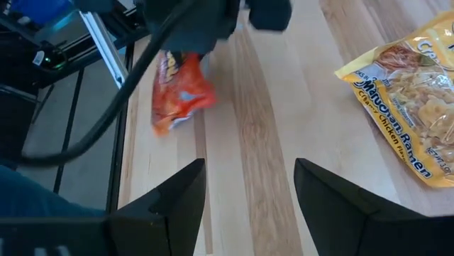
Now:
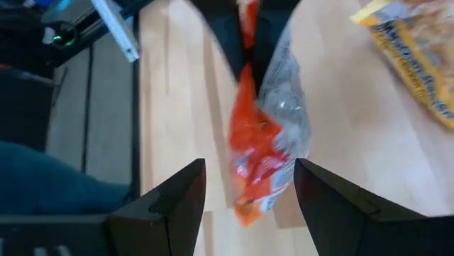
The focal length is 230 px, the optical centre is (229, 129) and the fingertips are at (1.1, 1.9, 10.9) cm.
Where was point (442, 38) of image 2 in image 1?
[416, 102]
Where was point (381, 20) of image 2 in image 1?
[362, 79]
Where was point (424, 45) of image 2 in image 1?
[401, 106]
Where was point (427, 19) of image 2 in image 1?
[402, 83]
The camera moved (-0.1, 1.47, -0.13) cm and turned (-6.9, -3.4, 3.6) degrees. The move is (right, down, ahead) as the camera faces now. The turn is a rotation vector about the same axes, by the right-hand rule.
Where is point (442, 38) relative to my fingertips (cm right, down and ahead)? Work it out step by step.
Same point in image 1: (416, 102)
Lens distortion: small
Without the rotation = (416, 102) rotated by (6.9, 3.4, -3.6) degrees = (442, 58)
Shift in y = 58 - 38 = 20 px
Pixels from centre = 58 - 129 = -71 px
Depth = (focal length * move down - pixels from centre * move ahead) / shift = (230 * 1.47 - (-71) * (-0.13)) / 20 = (338.1 - 9.23) / 20 = 328.87 / 20 = 16.4 cm
Right of the camera = (x - centre x) * depth / focal length = (442 - 229) * 16.4 / 230 = 15.2 cm
Down from the camera = (y - centre y) * depth / focal length = (38 - 129) * 16.4 / 230 = -6.5 cm
From the fingertips = (right, down, depth) - fingertips = (15.2, -6.5, 16.4) - (1.1, 1.9, 10.9) = (14.1, -8.4, 5.5) cm
Between the fingers? no
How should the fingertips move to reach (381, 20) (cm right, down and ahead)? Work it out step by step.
Same point in image 1: (362, 79)
Lens distortion: small
Without the rotation = (362, 79) rotated by (6.9, 3.4, -3.6) degrees = (382, 37)
Shift in y = 37 - 20 = 17 px
Pixels from centre = 37 - 129 = -92 px
Depth = (focal length * move down - pixels from centre * move ahead) / shift = (230 * 1.47 - (-92) * (-0.13)) / 17 = (338.1 - 11.96) / 17 = 326.14 / 17 = 19.2 cm
Right of the camera: about 12.9 cm
Down from the camera: about -9.1 cm
From the fingertips = (right, down, depth) - fingertips = (12.9, -9.1, 19.2) - (1.1, 1.9, 10.9) = (11.8, -11.0, 8.3) cm
Between the fingers? no
